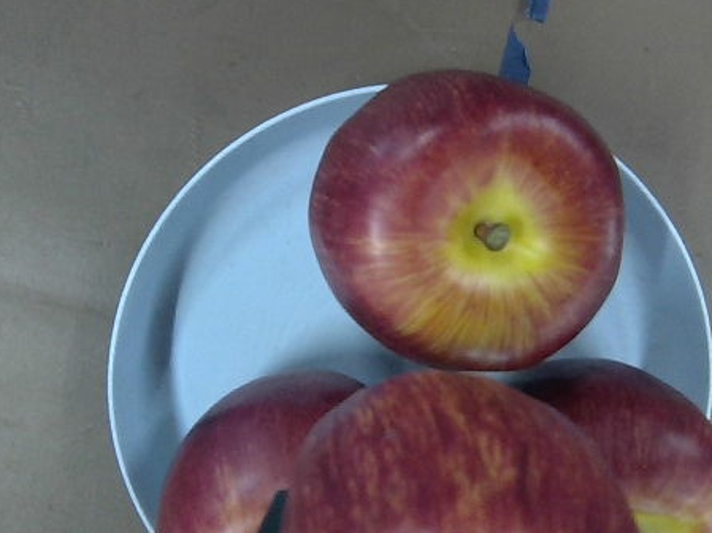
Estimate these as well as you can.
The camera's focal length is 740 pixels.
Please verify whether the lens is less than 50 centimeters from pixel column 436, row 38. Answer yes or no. yes
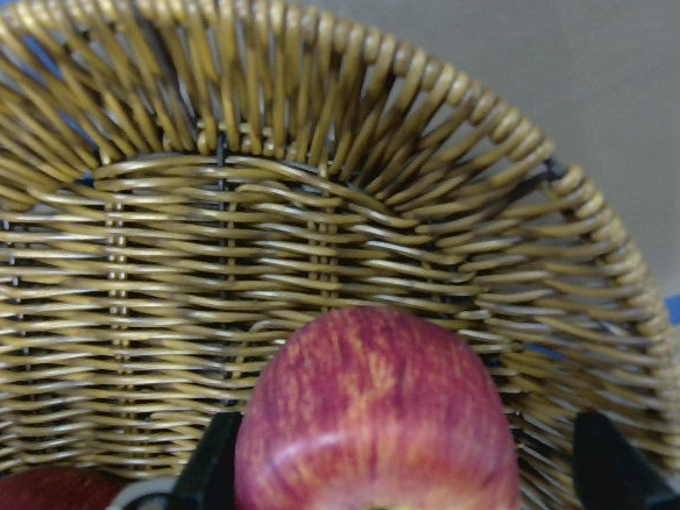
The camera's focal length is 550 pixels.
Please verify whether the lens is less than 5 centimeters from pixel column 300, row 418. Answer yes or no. no
